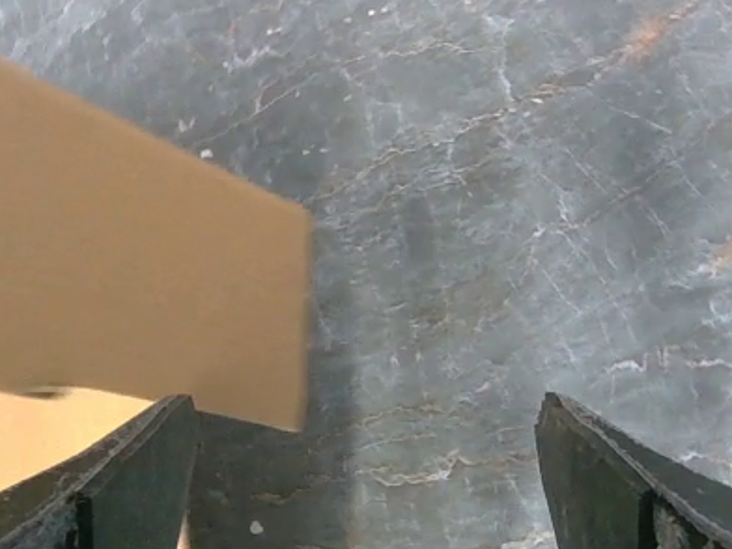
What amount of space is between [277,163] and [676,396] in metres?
0.226

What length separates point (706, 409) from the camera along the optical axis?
0.284 meters

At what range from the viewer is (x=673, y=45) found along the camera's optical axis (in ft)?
1.024

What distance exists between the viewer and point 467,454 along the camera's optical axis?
12.65 inches

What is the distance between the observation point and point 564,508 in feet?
0.419

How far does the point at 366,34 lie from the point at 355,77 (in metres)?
0.023

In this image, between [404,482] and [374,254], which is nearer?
[404,482]

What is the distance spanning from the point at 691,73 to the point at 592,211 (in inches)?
2.72

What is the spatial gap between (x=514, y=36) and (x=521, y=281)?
11.5 cm

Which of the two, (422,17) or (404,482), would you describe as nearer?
(404,482)

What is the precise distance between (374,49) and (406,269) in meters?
0.115

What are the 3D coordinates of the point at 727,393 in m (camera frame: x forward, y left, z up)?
(0.282, -0.142, -0.047)

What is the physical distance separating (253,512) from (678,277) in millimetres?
230

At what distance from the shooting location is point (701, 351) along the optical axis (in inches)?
11.34

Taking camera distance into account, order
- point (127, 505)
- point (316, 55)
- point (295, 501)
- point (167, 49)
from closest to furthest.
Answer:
point (127, 505) → point (295, 501) → point (316, 55) → point (167, 49)

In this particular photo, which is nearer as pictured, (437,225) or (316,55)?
(437,225)

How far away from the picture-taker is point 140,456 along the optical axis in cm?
11.5

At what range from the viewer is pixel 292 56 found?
39.6 cm

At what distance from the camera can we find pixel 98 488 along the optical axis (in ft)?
0.319

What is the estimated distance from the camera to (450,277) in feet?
1.110

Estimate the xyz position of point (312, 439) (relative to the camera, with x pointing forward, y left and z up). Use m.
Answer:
(0.355, 0.026, -0.081)

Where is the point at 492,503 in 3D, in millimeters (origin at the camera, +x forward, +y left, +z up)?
(313, -55, -100)

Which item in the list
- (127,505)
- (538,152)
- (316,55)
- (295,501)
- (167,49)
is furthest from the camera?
(167,49)
